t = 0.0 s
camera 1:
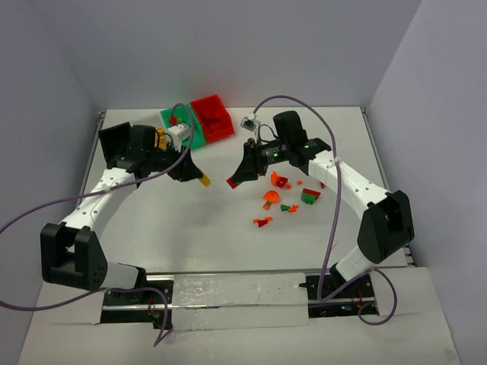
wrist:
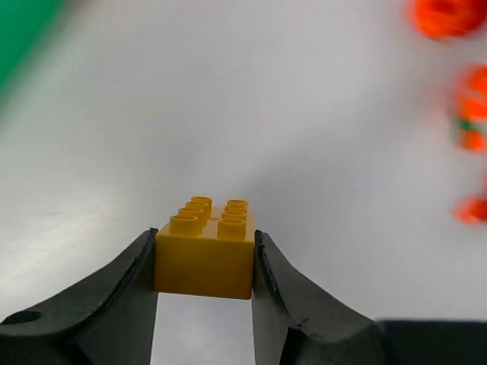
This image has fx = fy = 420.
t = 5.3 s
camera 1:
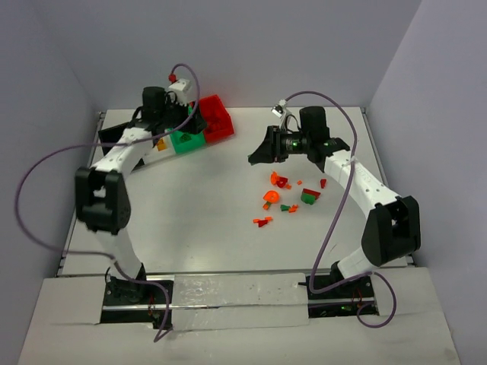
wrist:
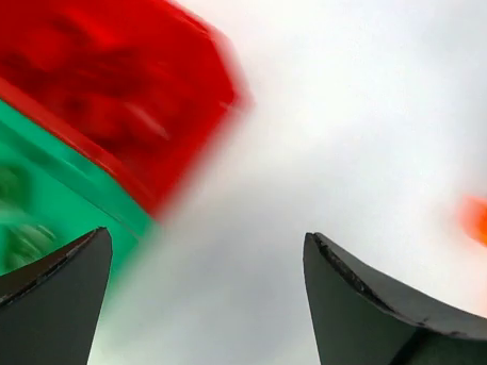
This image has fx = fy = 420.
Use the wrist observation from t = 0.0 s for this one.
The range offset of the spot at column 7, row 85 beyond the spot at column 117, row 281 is 0.208 m.
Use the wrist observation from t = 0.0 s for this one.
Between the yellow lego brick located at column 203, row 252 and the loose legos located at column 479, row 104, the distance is 0.325 m.
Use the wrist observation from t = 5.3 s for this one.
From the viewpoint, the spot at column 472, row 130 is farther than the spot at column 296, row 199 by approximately 0.067 m.
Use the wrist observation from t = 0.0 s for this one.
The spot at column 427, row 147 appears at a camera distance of 0.371 m.
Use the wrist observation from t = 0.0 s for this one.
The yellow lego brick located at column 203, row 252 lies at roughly 0.128 m from the camera.
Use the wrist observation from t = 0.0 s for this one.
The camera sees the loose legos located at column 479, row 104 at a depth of 0.359 m.
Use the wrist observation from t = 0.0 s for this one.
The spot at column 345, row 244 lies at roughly 0.346 m from the camera.
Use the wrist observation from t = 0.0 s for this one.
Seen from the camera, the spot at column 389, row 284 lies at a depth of 0.351 m.
